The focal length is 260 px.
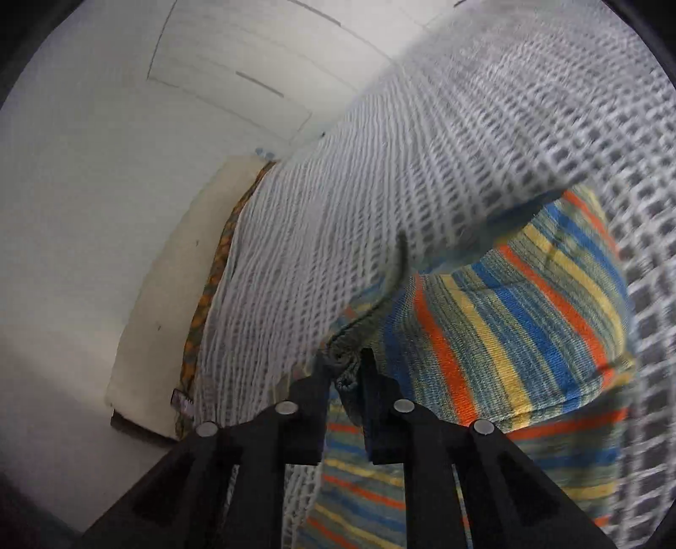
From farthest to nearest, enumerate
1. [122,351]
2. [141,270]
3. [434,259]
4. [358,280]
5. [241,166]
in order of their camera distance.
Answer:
[241,166] > [141,270] > [122,351] > [358,280] > [434,259]

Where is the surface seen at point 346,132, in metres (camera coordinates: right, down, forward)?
(0.022, -0.712, 1.025)

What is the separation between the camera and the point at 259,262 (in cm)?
88.1

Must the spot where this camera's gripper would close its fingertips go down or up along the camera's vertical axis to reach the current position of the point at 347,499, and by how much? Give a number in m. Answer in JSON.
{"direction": "down", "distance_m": 0.208}

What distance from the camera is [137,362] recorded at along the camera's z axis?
0.775 m

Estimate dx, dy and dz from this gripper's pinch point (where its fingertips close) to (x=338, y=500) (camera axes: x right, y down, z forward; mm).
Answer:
(-4, 219, 113)

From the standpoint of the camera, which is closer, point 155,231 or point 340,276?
point 340,276

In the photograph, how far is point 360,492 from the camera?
22.8 centimetres

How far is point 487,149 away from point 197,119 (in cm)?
230.0

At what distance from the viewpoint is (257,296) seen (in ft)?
2.620

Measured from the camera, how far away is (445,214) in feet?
1.105

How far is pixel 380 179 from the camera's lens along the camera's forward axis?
553mm

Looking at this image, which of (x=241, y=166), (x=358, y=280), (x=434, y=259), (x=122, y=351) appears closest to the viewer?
(x=434, y=259)

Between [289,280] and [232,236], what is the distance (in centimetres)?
52.9

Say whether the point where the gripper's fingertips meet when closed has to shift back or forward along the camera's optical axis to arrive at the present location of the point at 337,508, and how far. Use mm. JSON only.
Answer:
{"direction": "forward", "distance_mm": 105}

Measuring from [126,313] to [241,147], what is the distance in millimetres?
1587

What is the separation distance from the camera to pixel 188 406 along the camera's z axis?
712 mm

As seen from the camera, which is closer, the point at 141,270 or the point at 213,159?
the point at 141,270

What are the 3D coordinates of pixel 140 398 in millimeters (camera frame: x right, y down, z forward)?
(-788, 422, 738)

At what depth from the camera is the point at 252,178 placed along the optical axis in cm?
135.7

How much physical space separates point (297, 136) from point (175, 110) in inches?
45.77

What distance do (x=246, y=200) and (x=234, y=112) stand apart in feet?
4.680

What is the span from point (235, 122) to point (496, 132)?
90.87 inches

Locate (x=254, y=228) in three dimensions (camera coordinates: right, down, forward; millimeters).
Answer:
(-371, -265, 1048)

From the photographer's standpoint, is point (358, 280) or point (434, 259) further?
point (358, 280)

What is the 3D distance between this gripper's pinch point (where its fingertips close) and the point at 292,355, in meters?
0.422

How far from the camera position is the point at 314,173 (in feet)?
3.388
